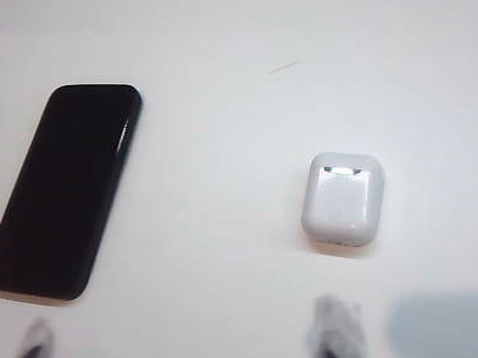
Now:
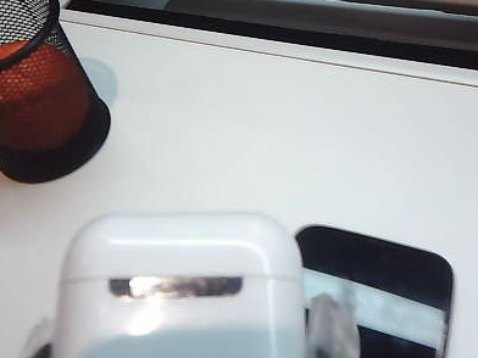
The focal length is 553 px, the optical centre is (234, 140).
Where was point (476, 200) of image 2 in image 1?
[165, 48]
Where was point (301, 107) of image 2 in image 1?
[69, 11]
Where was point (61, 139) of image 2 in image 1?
out of view
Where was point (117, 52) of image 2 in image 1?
out of view
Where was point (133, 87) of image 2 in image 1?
out of view
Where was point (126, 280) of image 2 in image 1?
out of view
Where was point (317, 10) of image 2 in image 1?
out of view
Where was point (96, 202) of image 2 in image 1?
out of view
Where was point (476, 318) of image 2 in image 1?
[153, 118]
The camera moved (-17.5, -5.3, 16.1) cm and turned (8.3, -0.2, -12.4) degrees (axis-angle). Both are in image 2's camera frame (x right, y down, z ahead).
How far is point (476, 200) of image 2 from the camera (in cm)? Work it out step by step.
Match in image 1: (165, 48)
Lens distortion: small
Corrected for the turn = (165, 48) rotated by (-8.3, 0.2, 12.4) degrees = (180, 116)
Parallax in x = 180 - 476 = -296 px
Pixels from centre = 180 - 234 = -54 px
Depth = (focal length * move right - pixels from centre * move ahead) / parallax = (553 * (-17.5) - (-54) * 16.1) / (-296) = (-9677.5 - (-869.4)) / (-296) = -8808.1 / (-296) = 29.8 cm
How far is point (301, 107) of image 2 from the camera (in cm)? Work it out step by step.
Match in image 1: (69, 11)
Lens distortion: small
Corrected for the turn = (69, 11) rotated by (-8.3, 0.2, 12.4) degrees = (98, 62)
Parallax in x = 98 - 301 = -203 px
Pixels from centre = 98 - 234 = -136 px
Depth = (focal length * move right - pixels from centre * move ahead) / parallax = (553 * (-17.5) - (-136) * 16.1) / (-203) = (-9677.5 - (-2189.6)) / (-203) = -7487.9 / (-203) = 36.9 cm
